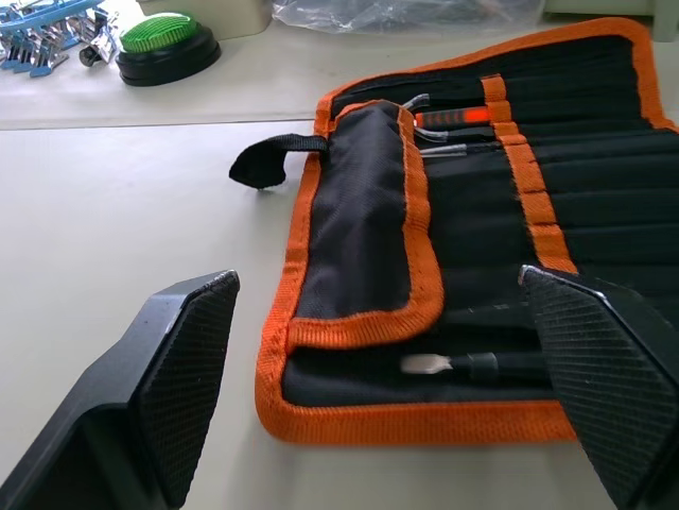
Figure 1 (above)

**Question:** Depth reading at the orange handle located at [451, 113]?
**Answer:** The z-distance from the camera to the orange handle located at [451, 113] is 209 mm.

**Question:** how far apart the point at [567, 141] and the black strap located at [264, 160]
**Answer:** The point at [567, 141] and the black strap located at [264, 160] sit about 137 mm from each other.

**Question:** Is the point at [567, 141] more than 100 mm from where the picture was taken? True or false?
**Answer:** True

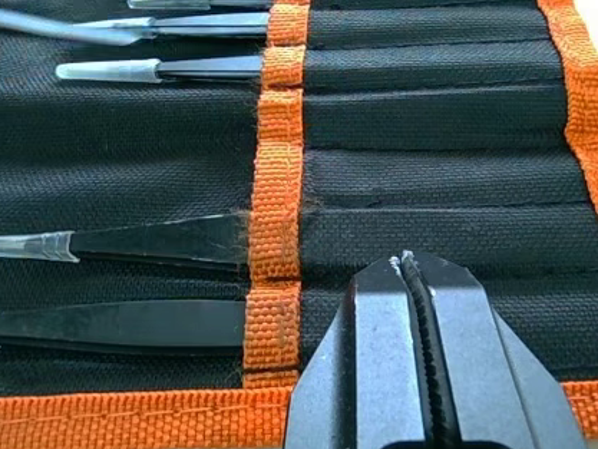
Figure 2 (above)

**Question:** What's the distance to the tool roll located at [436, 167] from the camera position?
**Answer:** In this image, the depth of the tool roll located at [436, 167] is roughly 121 mm.

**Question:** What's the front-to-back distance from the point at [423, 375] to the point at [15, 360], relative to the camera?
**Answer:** Measured from the camera, the point at [15, 360] sits behind the point at [423, 375] by 45 mm.

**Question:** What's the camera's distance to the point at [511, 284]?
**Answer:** The depth of the point at [511, 284] is 104 mm.

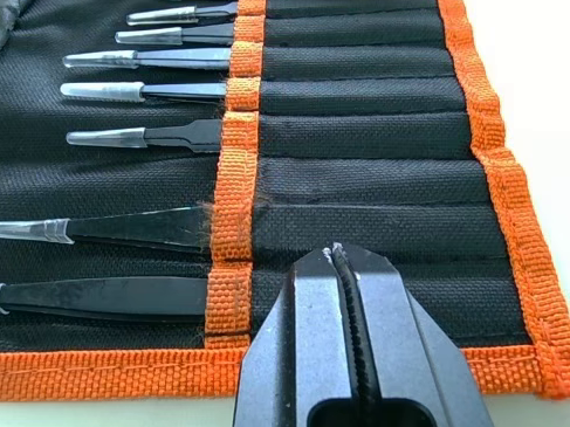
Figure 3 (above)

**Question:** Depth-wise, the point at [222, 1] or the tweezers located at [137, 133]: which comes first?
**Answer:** Measured from the camera, the closer of the point at [222, 1] and the tweezers located at [137, 133] is the tweezers located at [137, 133].

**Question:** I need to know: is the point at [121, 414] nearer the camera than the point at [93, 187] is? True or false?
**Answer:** True

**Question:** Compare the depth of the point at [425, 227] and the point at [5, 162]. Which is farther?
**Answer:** Out of the point at [425, 227] and the point at [5, 162], the one further from the camera is the point at [5, 162].

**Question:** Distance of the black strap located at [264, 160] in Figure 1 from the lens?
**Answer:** The black strap located at [264, 160] in Figure 1 has a depth from the camera of 200 mm.

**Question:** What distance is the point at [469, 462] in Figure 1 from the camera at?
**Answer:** The distance from the camera to the point at [469, 462] in Figure 1 is 105 mm.

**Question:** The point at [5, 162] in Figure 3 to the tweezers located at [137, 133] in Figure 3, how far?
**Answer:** From the point at [5, 162] in Figure 3 to the tweezers located at [137, 133] in Figure 3 it is 40 mm.

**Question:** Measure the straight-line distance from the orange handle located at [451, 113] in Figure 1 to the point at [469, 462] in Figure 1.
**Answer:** distance from the orange handle located at [451, 113] in Figure 1 to the point at [469, 462] in Figure 1 is roughly 163 mm

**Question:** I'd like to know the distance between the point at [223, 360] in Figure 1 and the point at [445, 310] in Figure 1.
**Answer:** From the point at [223, 360] in Figure 1 to the point at [445, 310] in Figure 1 it is 72 mm.

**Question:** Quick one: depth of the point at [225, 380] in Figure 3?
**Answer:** The camera sees the point at [225, 380] in Figure 3 at a depth of 95 mm.

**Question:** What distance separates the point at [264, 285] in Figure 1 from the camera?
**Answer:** The point at [264, 285] in Figure 1 has a depth from the camera of 166 mm.

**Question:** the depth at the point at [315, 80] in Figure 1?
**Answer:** Looking through the camera, the point at [315, 80] in Figure 1 is about 289 mm away.

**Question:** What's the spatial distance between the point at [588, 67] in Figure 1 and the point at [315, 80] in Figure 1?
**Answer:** From the point at [588, 67] in Figure 1 to the point at [315, 80] in Figure 1 it is 166 mm.

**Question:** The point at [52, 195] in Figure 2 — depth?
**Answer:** In camera coordinates, the point at [52, 195] in Figure 2 has a depth of 129 mm.

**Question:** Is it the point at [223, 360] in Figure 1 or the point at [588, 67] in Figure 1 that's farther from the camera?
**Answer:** Of the two, the point at [223, 360] in Figure 1 and the point at [588, 67] in Figure 1, the farther is the point at [588, 67] in Figure 1.

